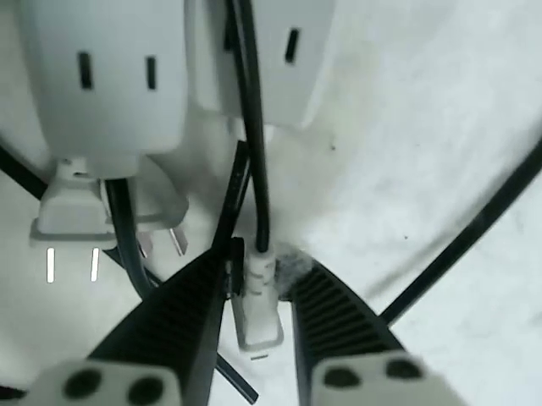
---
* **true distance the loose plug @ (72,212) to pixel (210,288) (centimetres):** 4.7
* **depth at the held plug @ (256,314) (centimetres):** 11.7
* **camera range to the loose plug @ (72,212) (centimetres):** 11.3
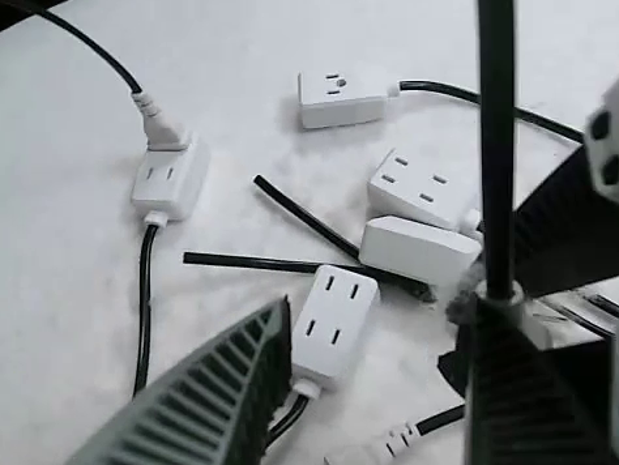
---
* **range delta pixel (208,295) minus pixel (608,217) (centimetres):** 16.5
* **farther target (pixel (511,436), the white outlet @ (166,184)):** white outlet @ (166,184)
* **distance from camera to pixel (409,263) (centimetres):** 24.7
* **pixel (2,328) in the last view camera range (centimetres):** 28.2
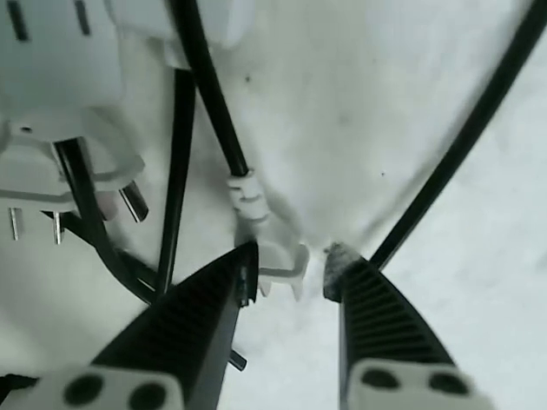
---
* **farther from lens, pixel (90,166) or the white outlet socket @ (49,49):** pixel (90,166)
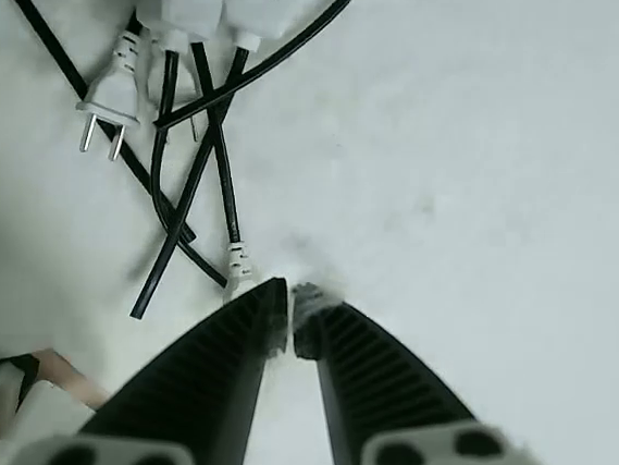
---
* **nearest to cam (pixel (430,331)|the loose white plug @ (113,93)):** loose white plug @ (113,93)
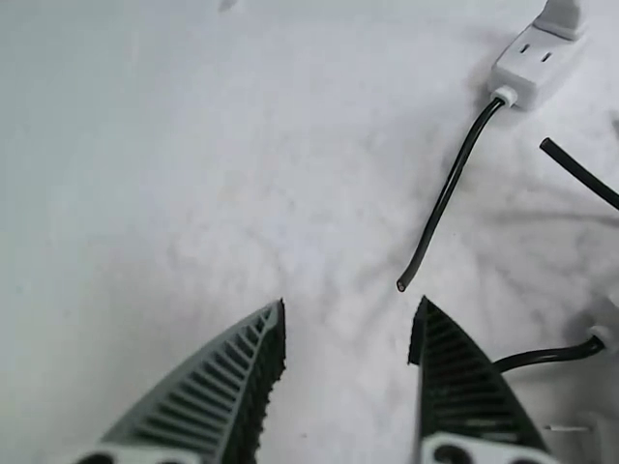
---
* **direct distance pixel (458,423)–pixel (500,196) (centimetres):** 13.1
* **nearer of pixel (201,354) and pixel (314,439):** pixel (201,354)
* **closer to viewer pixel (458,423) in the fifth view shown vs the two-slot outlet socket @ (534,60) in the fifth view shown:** pixel (458,423) in the fifth view shown
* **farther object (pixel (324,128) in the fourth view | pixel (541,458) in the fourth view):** pixel (541,458) in the fourth view
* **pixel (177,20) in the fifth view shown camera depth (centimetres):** 27.2
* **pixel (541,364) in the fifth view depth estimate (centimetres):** 16.3
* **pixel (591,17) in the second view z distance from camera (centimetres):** 30.1
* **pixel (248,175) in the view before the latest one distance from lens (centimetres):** 23.5
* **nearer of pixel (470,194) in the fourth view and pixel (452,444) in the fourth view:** pixel (452,444) in the fourth view
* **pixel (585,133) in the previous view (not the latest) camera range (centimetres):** 26.7
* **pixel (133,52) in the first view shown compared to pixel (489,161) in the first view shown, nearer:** pixel (133,52) in the first view shown
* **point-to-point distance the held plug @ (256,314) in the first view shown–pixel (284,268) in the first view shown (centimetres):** 1.7
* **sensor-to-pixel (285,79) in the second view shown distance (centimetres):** 31.0
